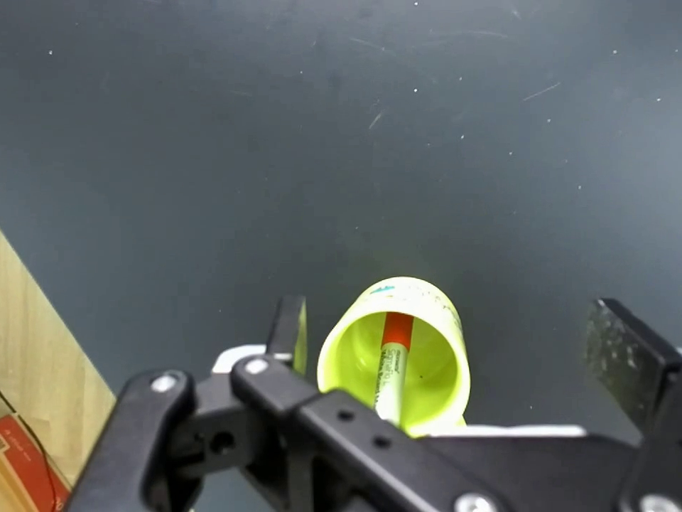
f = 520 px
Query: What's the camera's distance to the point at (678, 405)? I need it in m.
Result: about 0.093 m
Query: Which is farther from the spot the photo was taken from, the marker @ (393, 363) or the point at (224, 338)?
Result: the point at (224, 338)
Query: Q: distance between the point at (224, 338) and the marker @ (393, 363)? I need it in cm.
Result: about 15.7 cm
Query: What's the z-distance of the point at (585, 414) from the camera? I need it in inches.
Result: about 14.5 in
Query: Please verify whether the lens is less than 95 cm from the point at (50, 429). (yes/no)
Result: no
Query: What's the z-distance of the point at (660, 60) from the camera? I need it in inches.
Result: about 12.9 in
